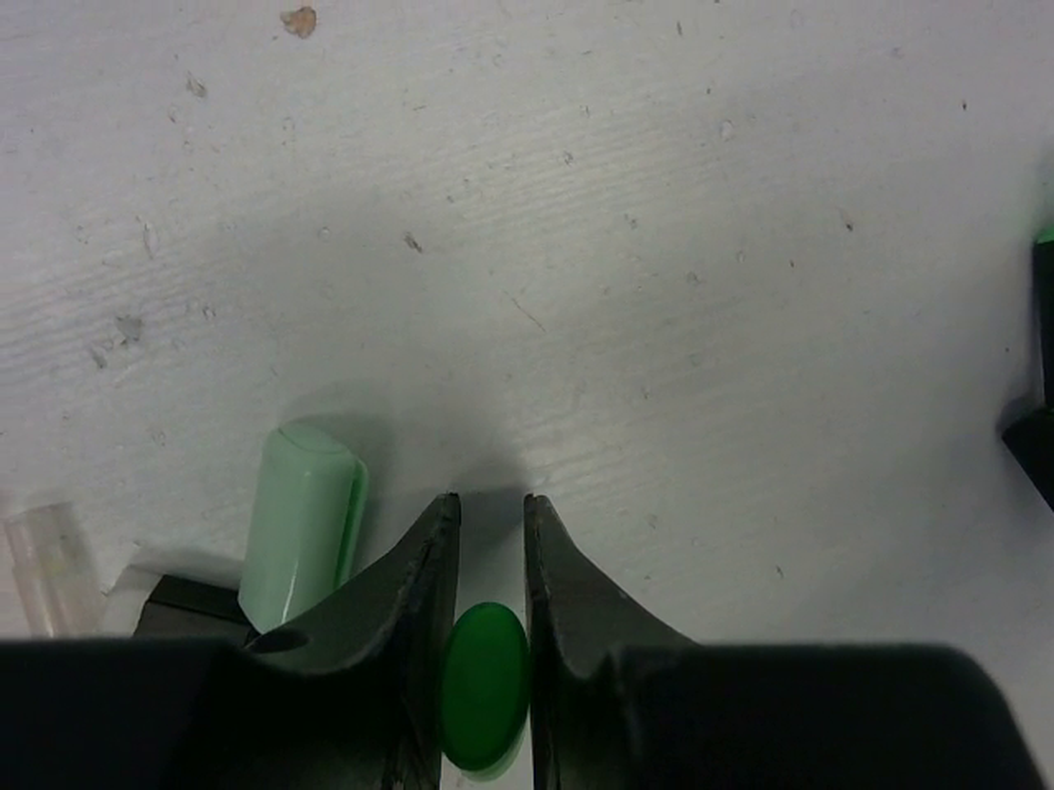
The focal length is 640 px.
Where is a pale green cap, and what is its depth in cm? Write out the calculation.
Location: (313, 484)
Edges: (250, 522), (356, 540)
Span in pixels = sqrt((356 - 250)**2 + (540 - 522)**2) = 108 px
Real span ~ 2.1 cm
Distance from the camera = focal length * real span / span in pixels = 640 * 2.1 / 108 = 12.4 cm
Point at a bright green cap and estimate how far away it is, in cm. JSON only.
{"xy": [485, 683], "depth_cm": 10.0}
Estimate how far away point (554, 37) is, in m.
0.14
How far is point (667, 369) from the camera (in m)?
0.16
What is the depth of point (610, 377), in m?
0.15
